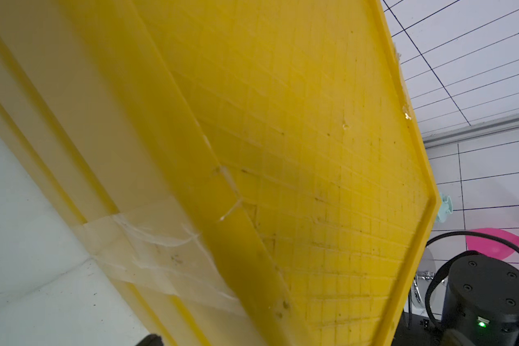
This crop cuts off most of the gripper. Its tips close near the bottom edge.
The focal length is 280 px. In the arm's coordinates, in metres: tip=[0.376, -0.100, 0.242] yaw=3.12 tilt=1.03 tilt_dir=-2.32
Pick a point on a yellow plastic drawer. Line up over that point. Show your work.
Yellow plastic drawer: at (214, 122)
Going straight down, the gripper lands at: (240, 327)
Error right in the image ≈ -0.033 m
Error up in the image ≈ 0.066 m
Image right, in the arm's axes = (cos(yaw), sin(yaw)) = (cos(3.12), sin(3.12)) = (-1.000, 0.022)
Image up, in the arm's axes = (-sin(yaw), cos(yaw)) = (-0.022, -1.000)
Move = error right × image right + error up × image up = -0.033 × (-1.000, 0.022) + 0.066 × (-0.022, -1.000) = (0.032, -0.067) m
Goal = tip + move = (0.376, -0.100) + (0.032, -0.067) = (0.408, -0.167) m
Length of the move = √(0.032² + (-0.067)²) = 0.074 m
Lined up before moving (within 0.02 m)? 0.074 ≥ 0.02, so no
